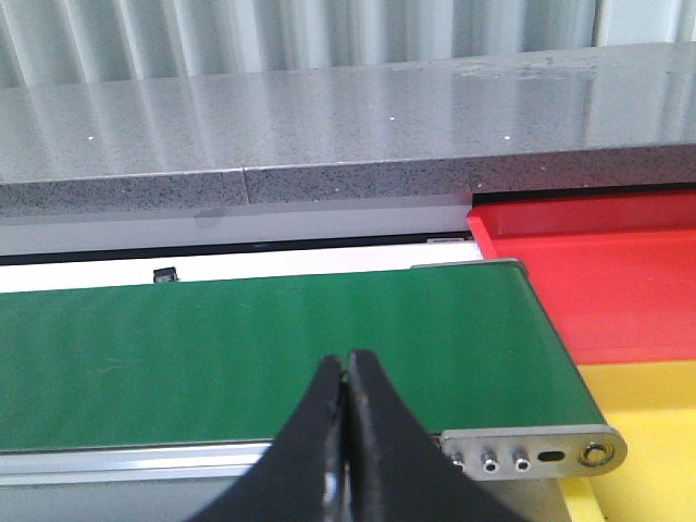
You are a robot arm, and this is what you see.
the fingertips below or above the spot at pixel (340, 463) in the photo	above
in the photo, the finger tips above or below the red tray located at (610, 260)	below
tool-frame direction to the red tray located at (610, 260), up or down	down
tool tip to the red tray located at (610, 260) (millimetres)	449
